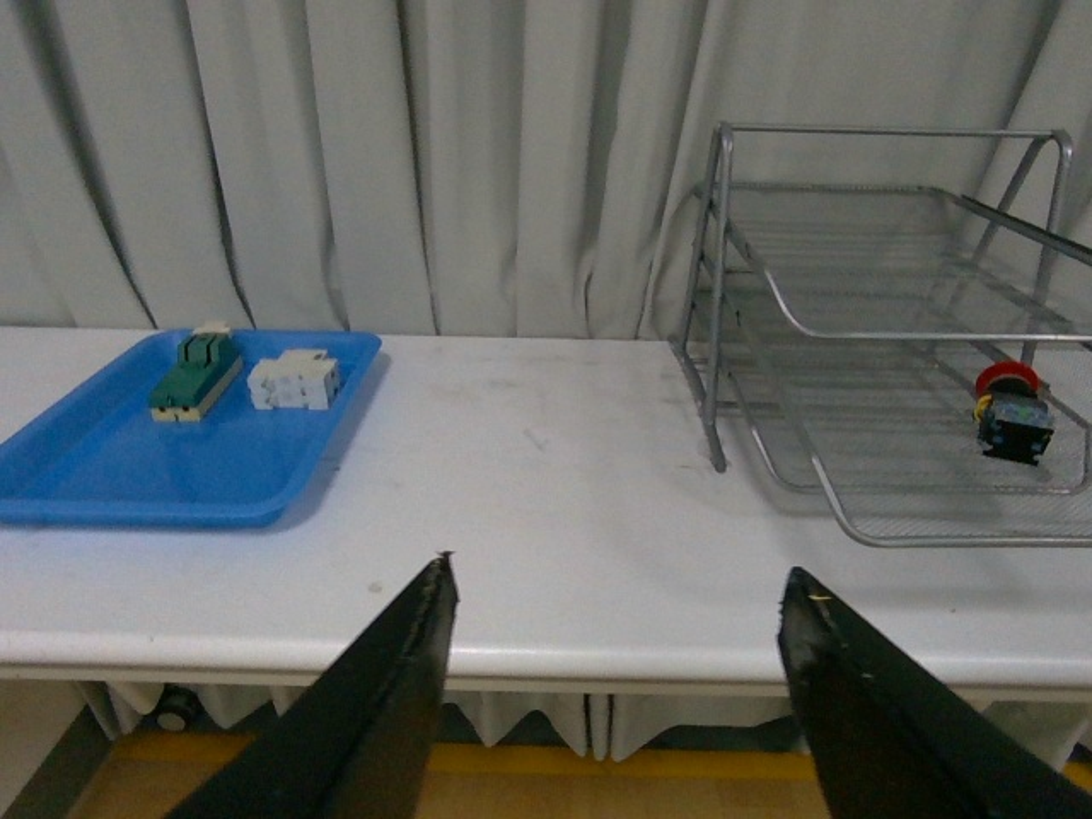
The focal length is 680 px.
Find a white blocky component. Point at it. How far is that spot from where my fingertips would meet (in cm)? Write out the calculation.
Where the fingertips would meet: at (605, 563), depth ≈ 10.2 cm
White blocky component: at (301, 379), depth ≈ 64.5 cm
Ahead = object depth - fingertip depth = 64.5 - 10.2 = 54.3 cm
Right of the fingertips ≈ -24.0 cm
Down from the fingertips ≈ -5.9 cm
Straight-line distance = √(ahead² + right² + down²) = √(54.3² + (-24.0)² + (-5.9)²) = 59.7 cm
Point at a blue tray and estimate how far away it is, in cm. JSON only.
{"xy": [92, 461], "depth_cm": 58.3}
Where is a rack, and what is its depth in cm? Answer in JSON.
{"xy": [790, 307], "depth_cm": 45.6}
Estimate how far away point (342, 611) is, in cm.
44.1
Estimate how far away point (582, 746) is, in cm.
102.1
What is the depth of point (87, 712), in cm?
111.3
